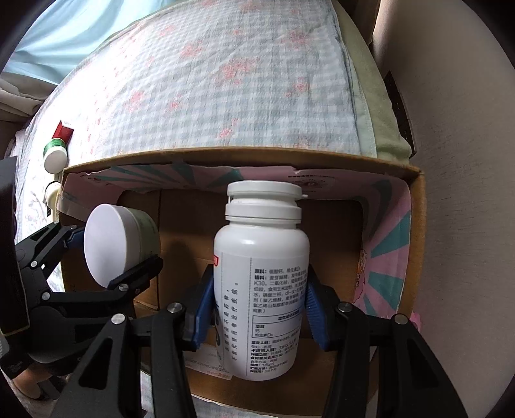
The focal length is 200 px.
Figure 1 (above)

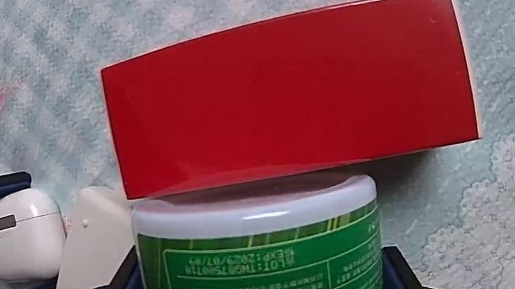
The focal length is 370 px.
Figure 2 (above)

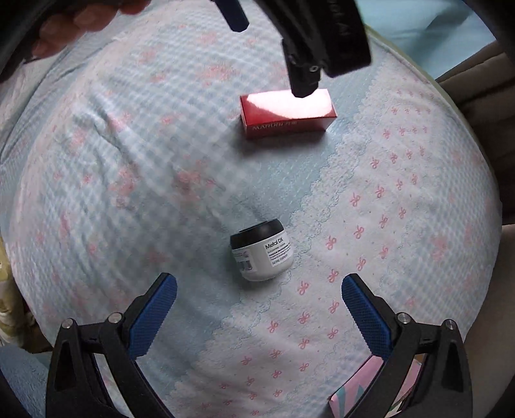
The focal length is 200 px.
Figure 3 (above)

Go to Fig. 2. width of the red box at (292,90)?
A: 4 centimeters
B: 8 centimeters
A
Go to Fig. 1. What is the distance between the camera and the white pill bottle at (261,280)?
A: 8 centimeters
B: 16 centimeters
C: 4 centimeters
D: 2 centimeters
A
